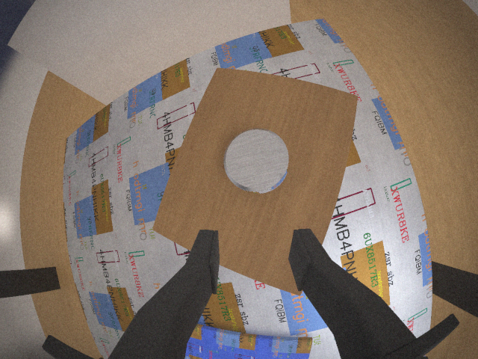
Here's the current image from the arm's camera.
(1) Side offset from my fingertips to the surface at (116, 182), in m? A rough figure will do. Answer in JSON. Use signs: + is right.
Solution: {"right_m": -0.25}
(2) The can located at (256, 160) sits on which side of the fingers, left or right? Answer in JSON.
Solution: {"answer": "right"}
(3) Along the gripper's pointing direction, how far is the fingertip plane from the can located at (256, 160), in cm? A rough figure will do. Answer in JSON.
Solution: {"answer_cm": 16}
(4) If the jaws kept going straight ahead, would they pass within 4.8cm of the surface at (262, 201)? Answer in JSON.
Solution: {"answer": false}
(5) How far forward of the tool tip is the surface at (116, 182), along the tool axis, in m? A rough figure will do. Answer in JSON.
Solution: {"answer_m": 0.25}
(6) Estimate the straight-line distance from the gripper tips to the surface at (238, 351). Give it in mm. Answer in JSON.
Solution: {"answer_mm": 272}
